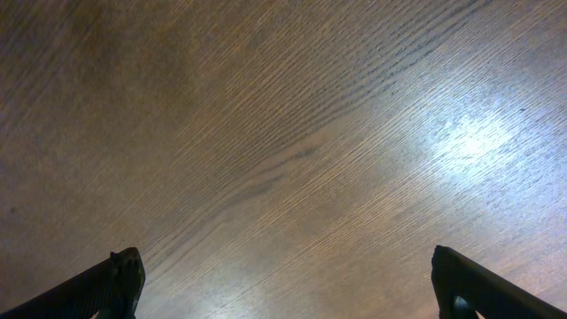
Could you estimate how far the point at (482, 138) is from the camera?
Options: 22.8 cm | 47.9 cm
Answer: 22.8 cm
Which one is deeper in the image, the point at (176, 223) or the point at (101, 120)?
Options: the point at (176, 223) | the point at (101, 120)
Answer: the point at (176, 223)
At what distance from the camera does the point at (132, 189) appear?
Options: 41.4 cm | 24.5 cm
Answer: 24.5 cm
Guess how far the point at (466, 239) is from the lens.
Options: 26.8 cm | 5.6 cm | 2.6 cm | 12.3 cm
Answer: 26.8 cm
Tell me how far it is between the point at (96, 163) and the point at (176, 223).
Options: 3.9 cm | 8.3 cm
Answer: 8.3 cm
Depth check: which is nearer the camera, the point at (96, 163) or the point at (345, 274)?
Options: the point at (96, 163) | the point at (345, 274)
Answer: the point at (96, 163)
